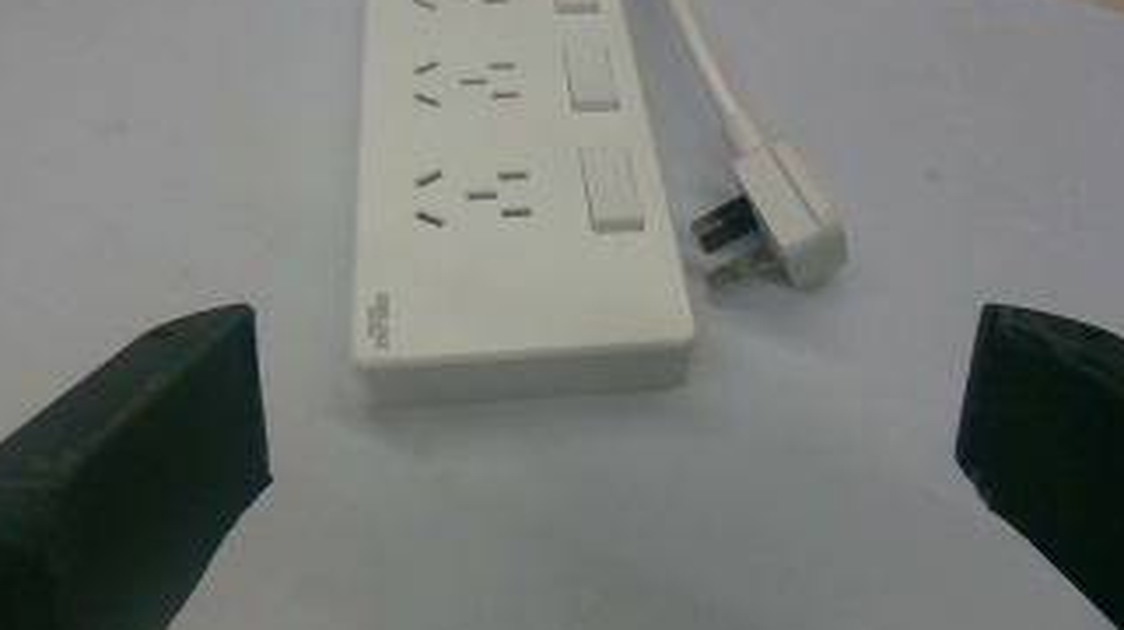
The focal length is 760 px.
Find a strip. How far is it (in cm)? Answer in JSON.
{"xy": [509, 131], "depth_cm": 22.2}
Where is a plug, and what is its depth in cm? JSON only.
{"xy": [786, 218], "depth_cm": 19.7}
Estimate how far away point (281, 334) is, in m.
0.212
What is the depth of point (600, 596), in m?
0.177
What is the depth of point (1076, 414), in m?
0.075
